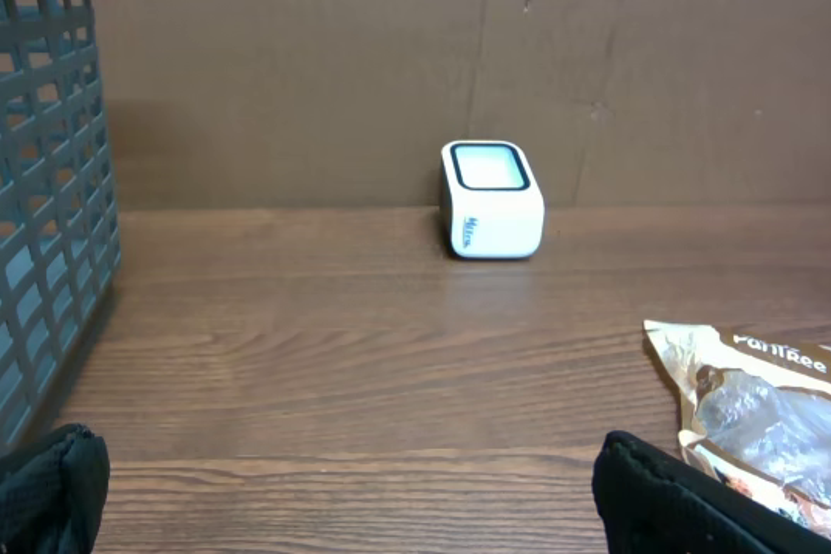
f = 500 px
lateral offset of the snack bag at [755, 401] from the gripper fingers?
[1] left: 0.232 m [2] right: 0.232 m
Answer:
[2] right: 0.232 m
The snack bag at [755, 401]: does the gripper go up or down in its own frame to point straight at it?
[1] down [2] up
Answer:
[1] down
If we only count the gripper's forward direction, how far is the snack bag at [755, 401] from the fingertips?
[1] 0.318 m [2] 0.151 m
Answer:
[2] 0.151 m
